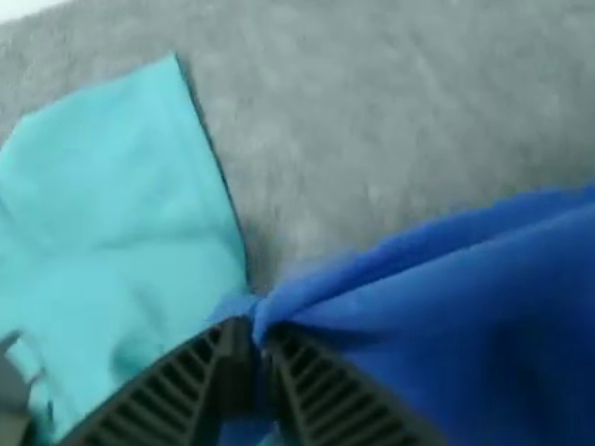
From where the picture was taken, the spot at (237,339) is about 12 cm away.
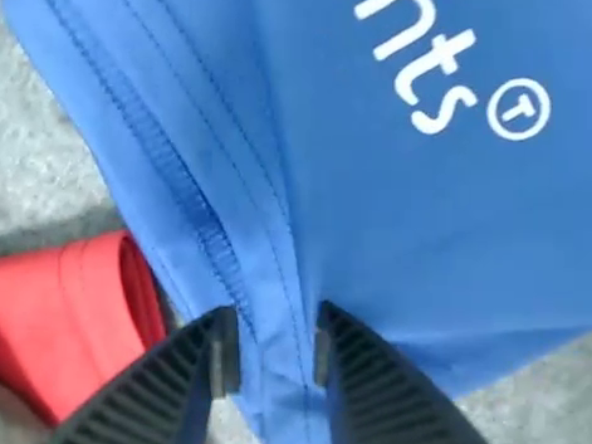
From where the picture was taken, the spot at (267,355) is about 14 cm away.
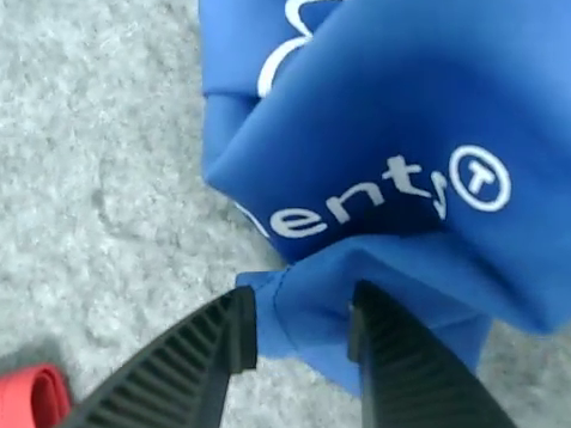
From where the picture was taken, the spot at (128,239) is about 17 cm away.
